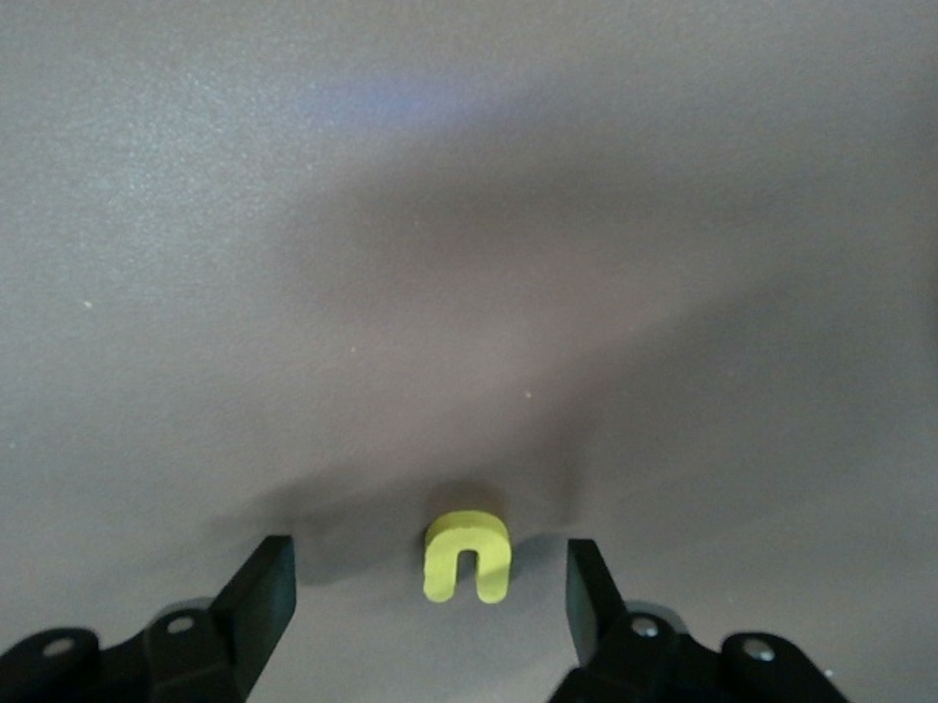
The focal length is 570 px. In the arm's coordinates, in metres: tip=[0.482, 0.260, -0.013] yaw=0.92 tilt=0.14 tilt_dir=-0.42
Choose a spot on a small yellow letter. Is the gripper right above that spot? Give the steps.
Small yellow letter: at (463, 530)
Where the gripper would land: (435, 560)
Offset right in the image ≈ 0.008 m
Offset up in the image ≈ 0.017 m
Image right, in the arm's axes = (cos(yaw), sin(yaw)) = (cos(0.92), sin(0.92)) = (0.606, 0.796)
Image up, in the arm's axes = (-sin(yaw), cos(yaw)) = (-0.796, 0.606)
Move = offset right × image right + offset up × image up = 0.008 × (0.606, 0.796) + 0.017 × (-0.796, 0.606) = (-0.009, 0.017) m
New position = tip + move = (0.482, 0.260) + (-0.009, 0.017) = (0.473, 0.277) m
Length of the move = √((-0.009)² + 0.017²) = 0.019 m
Lined up (within 0.02 m)? 0.019 < 0.02, so yes
